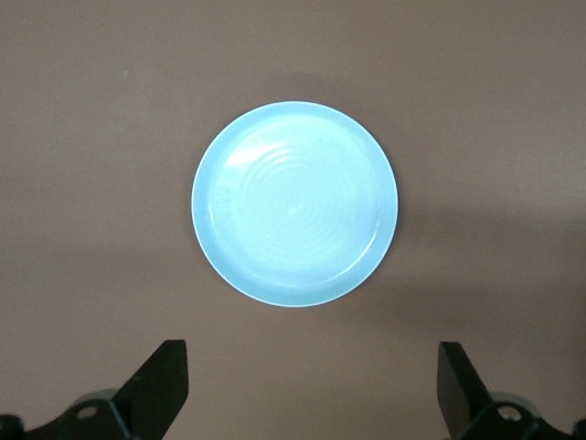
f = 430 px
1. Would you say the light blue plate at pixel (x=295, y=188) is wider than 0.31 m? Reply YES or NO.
NO
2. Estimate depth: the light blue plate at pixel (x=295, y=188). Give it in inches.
15.5 in
